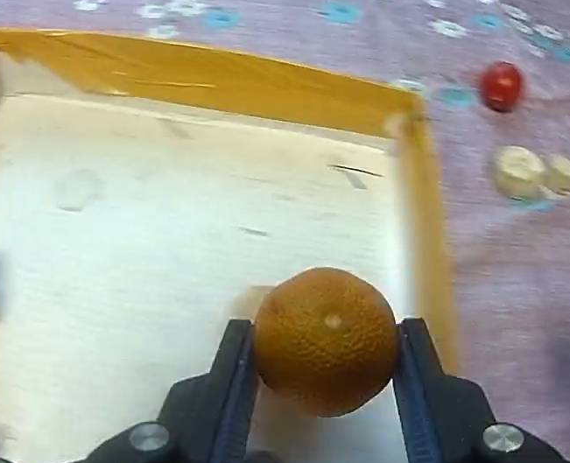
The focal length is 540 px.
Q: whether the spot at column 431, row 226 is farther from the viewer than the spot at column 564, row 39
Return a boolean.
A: false
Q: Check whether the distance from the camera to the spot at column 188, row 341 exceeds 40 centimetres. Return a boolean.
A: false
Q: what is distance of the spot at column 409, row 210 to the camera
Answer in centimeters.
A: 24.5 centimetres
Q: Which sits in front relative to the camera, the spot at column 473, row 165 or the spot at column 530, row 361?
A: the spot at column 530, row 361
